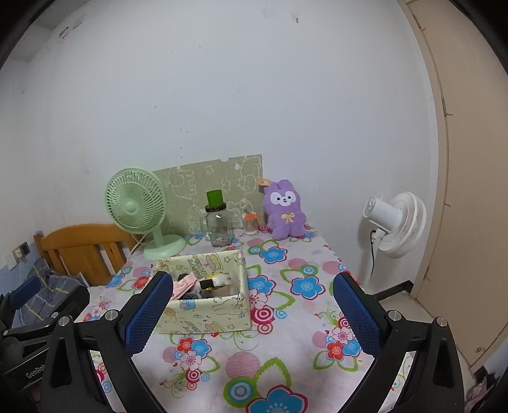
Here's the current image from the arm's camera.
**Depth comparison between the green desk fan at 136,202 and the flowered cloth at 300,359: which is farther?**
the green desk fan

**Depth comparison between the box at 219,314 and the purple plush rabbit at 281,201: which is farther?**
the purple plush rabbit

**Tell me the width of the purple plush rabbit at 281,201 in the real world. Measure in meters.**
I'd put it at 0.117m.

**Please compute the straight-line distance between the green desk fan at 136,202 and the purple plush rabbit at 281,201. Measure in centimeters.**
~46.5cm

